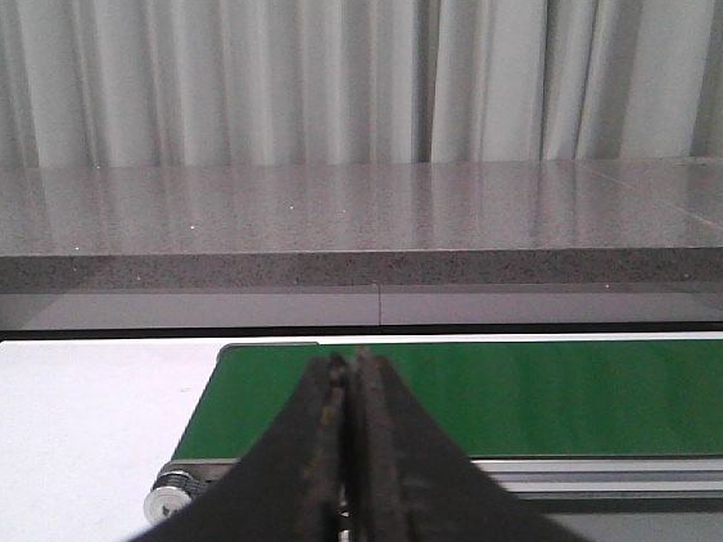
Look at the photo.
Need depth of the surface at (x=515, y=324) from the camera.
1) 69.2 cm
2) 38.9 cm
1)
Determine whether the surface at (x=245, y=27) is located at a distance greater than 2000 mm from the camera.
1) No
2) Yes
1)
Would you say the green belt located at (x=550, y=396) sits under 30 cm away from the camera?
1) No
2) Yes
1)
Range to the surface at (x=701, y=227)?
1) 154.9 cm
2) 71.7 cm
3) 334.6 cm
2)
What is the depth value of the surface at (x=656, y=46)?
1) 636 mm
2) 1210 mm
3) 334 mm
2)
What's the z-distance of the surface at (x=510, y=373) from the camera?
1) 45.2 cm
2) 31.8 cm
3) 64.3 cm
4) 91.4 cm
1)
